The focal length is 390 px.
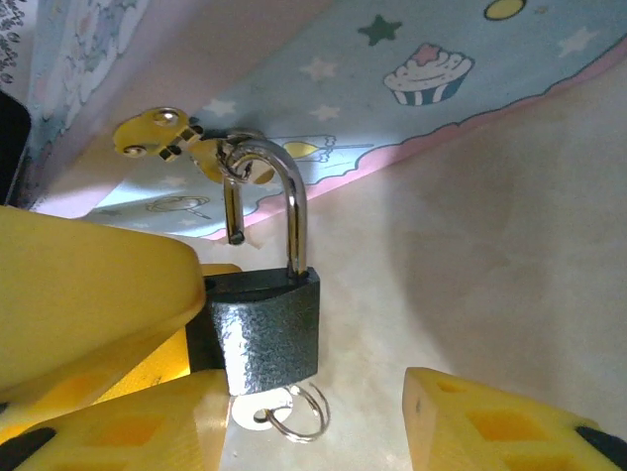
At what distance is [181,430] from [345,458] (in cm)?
7.0

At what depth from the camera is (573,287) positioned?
0.081 m

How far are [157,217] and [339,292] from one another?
7.3cm

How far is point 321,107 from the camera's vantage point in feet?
0.281

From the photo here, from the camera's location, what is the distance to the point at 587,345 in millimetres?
78

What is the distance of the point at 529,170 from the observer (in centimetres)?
9.0

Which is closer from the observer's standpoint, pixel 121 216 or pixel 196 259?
pixel 196 259

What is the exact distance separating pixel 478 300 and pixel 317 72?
0.211ft

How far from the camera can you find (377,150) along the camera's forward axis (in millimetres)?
108

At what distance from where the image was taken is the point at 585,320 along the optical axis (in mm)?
78

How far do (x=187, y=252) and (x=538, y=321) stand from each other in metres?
0.077

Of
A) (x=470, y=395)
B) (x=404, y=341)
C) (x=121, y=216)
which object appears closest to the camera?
(x=470, y=395)

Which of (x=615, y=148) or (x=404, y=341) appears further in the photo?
(x=404, y=341)

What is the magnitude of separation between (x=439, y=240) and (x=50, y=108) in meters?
0.122

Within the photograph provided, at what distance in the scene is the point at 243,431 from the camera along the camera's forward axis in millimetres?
150

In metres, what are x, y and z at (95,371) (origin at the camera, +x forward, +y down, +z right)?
(0.065, 0.023, -0.037)

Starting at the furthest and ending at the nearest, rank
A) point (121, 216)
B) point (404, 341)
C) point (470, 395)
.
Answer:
point (121, 216) → point (404, 341) → point (470, 395)

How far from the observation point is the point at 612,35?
7.2 cm

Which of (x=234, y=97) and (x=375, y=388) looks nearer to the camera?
(x=234, y=97)

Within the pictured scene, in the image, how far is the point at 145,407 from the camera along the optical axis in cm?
7.1

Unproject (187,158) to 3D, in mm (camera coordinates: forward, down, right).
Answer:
(99, -20, -32)

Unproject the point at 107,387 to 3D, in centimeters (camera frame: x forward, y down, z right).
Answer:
(7.3, 2.9, -3.9)
